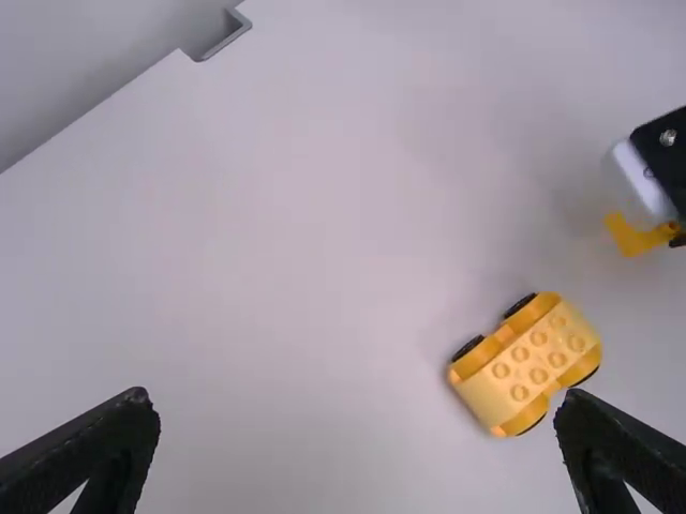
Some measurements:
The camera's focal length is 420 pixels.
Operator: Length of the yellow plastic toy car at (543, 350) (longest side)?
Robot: 0.091 m.
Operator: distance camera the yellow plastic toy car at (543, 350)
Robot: 0.252 m.
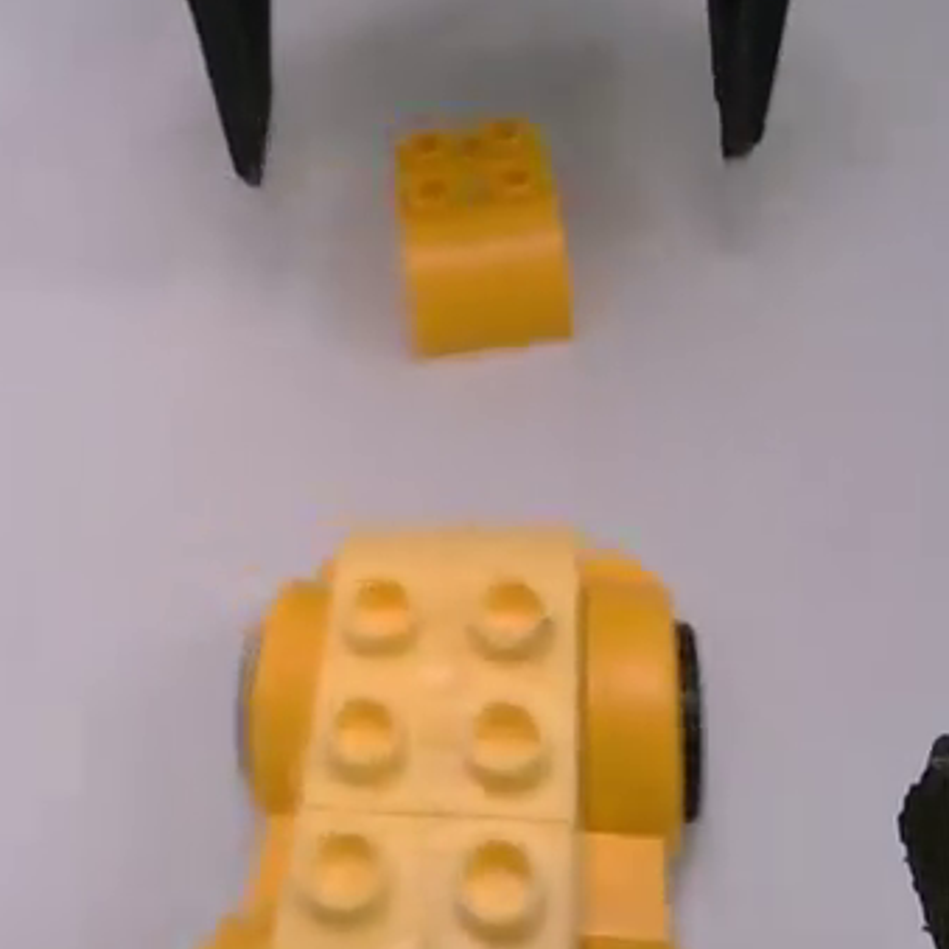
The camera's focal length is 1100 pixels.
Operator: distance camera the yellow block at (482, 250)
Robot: 0.212 m.
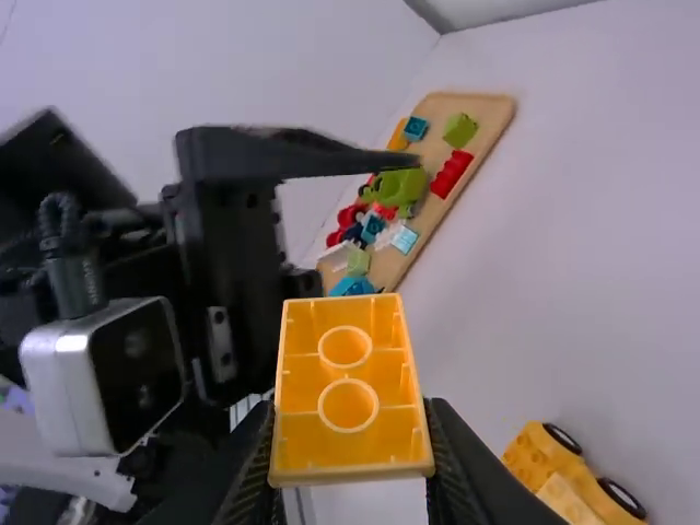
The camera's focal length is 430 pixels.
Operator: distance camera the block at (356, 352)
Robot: 0.109 m.
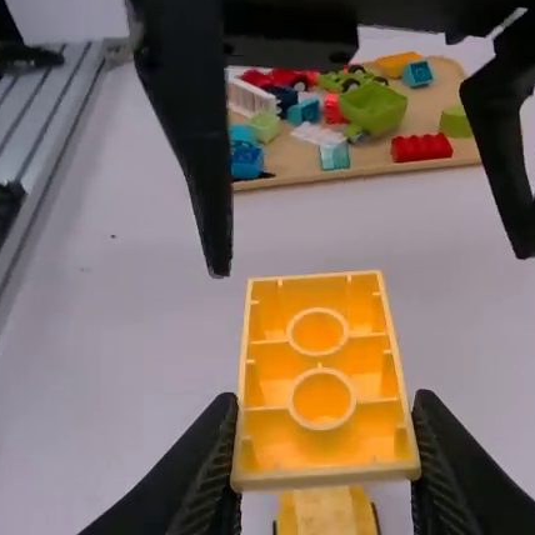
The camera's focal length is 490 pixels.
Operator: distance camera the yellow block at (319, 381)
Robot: 0.095 m.
